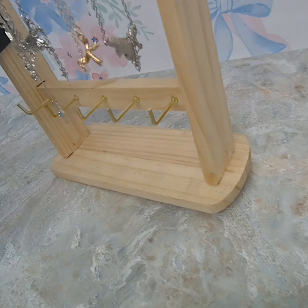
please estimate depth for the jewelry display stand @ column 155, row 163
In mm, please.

305 mm.

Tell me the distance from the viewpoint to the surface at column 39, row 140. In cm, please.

46.7 cm.

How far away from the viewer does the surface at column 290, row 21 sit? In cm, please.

41.3 cm.

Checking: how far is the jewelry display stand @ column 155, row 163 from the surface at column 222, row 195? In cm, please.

9.0 cm.

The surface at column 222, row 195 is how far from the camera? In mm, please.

241 mm.

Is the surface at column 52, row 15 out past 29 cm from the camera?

Yep.

